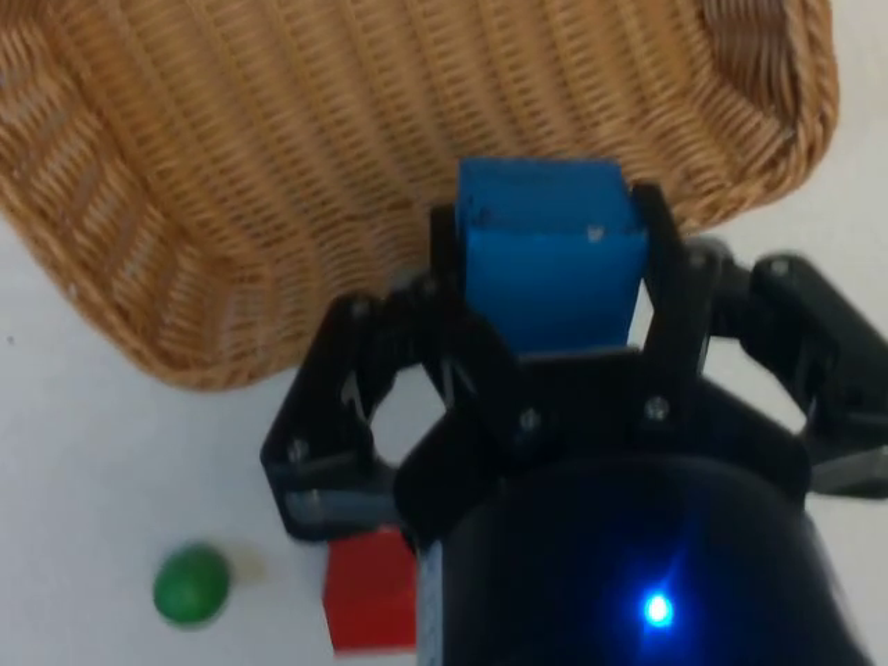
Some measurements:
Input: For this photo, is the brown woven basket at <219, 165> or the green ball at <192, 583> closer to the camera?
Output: brown woven basket
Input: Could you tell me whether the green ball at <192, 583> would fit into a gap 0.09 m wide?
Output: yep
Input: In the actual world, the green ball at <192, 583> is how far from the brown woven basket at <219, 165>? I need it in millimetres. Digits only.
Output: 243
